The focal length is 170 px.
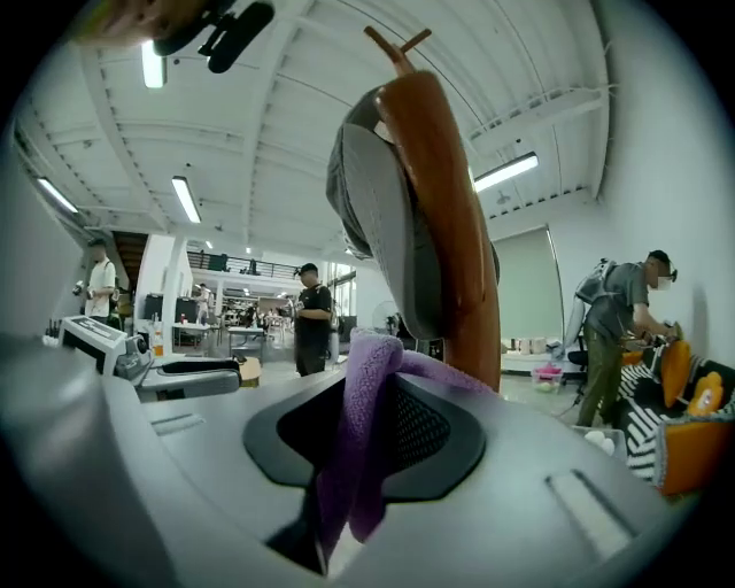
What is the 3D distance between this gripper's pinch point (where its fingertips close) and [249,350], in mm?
4124

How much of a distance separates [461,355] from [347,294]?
5.041 metres

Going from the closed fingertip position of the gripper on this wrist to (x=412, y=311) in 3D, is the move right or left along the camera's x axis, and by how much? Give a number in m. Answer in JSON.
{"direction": "right", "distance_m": 0.028}

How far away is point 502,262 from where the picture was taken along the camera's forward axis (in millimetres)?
2734

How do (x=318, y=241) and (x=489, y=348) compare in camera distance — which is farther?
(x=318, y=241)

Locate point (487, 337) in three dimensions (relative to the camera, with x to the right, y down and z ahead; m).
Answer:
(0.062, 0.026, 0.079)

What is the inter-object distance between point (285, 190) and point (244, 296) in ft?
9.975

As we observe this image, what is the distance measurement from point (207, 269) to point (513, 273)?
21.316ft

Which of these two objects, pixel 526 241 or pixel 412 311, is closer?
pixel 412 311

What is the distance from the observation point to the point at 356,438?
77 mm

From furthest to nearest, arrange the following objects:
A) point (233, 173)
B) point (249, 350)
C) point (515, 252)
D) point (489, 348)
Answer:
point (249, 350) > point (515, 252) > point (233, 173) > point (489, 348)

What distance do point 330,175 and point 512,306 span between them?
3.539m

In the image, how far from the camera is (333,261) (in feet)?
14.334

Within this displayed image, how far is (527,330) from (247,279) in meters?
5.968

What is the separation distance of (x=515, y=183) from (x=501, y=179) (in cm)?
83.8

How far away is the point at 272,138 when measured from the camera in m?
1.306

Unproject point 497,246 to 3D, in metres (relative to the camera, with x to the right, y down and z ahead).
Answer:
(2.439, -0.773, 2.815)

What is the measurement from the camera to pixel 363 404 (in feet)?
0.268

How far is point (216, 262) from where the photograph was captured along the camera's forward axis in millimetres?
3465

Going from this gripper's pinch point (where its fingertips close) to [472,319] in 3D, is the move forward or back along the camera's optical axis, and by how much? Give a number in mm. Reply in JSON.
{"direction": "back", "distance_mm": 26}

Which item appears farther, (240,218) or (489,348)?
(240,218)

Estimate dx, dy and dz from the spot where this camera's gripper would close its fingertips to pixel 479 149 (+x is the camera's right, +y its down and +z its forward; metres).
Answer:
(1.126, -1.448, 1.205)

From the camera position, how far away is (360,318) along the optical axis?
4.951m

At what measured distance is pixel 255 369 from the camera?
168.5 centimetres

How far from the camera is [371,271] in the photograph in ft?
16.688

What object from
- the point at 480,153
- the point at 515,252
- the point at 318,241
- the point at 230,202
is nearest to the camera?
the point at 480,153

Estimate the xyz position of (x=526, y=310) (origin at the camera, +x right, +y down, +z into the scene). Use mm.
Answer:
(2664, 400, 2338)
